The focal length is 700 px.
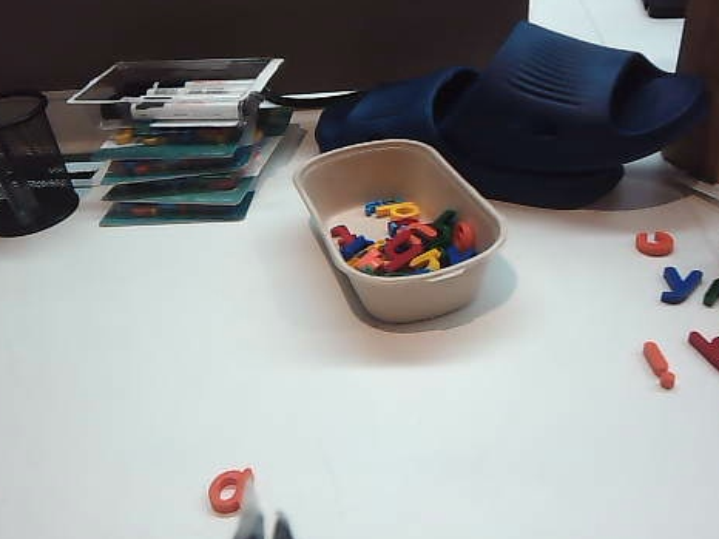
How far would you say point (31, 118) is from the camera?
56.8cm

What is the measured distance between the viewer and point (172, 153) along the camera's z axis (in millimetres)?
602

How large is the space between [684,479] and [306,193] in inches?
11.65

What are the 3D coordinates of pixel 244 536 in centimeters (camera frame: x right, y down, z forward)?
(-5.5, 12.8, 33.7)

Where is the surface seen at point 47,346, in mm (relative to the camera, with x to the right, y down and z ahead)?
(-211, 52, 469)

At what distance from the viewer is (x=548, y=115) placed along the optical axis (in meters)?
0.506

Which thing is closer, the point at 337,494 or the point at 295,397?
the point at 337,494

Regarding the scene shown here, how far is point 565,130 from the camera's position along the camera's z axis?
504 mm

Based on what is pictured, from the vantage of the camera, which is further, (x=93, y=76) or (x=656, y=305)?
(x=93, y=76)

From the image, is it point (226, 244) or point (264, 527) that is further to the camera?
point (226, 244)

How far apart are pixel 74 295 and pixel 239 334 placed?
145mm

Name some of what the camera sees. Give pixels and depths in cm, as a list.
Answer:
- orange-red letter (230, 488): 36.1 cm

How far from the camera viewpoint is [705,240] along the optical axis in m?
0.496

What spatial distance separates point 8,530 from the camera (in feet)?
1.152

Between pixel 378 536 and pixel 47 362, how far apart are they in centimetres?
25.6

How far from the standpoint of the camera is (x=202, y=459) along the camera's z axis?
378 millimetres

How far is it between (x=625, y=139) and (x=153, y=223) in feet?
1.230

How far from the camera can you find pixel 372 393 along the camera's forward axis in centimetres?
40.7
